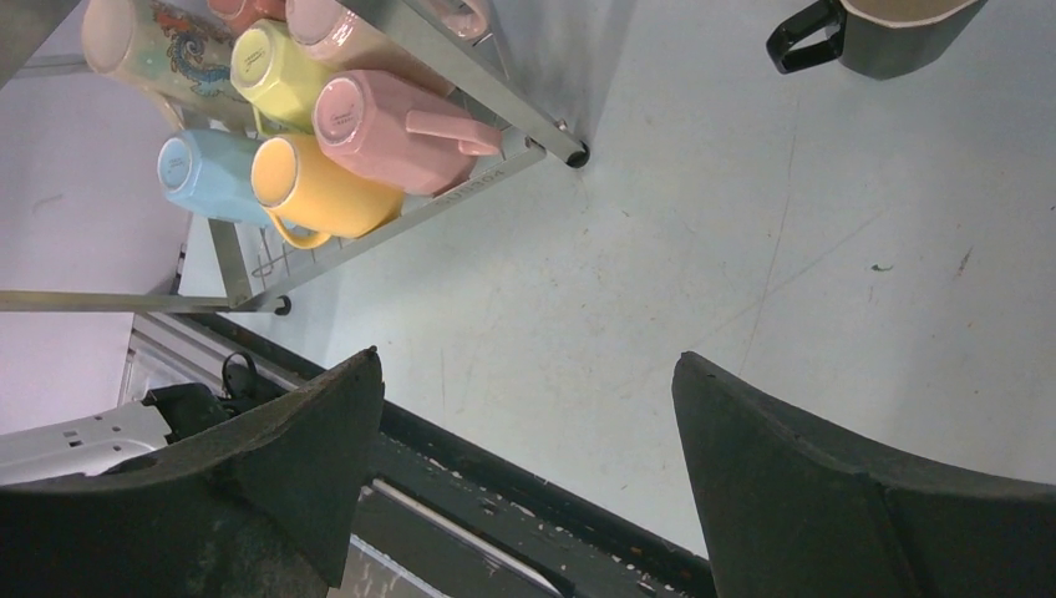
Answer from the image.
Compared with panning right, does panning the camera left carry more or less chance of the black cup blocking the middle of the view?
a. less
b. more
a
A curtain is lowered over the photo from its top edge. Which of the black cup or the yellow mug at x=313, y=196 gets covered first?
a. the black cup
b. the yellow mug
a
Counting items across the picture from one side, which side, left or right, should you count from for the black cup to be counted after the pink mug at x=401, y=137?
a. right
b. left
b
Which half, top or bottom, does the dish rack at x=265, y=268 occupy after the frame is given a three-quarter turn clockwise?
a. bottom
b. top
a
